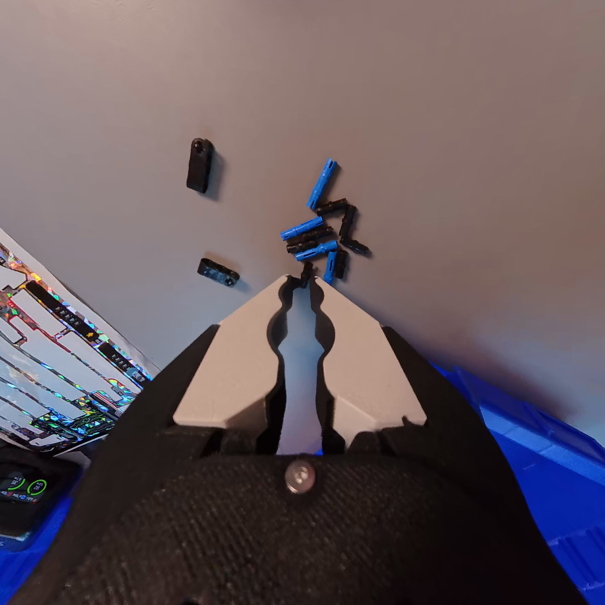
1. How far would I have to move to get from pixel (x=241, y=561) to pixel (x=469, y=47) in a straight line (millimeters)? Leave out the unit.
173
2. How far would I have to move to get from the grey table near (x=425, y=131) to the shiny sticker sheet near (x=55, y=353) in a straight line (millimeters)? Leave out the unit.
267
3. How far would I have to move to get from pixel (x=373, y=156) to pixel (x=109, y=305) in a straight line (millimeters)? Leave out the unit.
181
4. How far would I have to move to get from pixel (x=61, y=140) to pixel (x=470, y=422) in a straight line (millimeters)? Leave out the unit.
197
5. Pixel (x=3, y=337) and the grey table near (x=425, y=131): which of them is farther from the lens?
pixel (x=3, y=337)
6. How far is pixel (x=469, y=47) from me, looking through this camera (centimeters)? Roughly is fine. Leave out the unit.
10
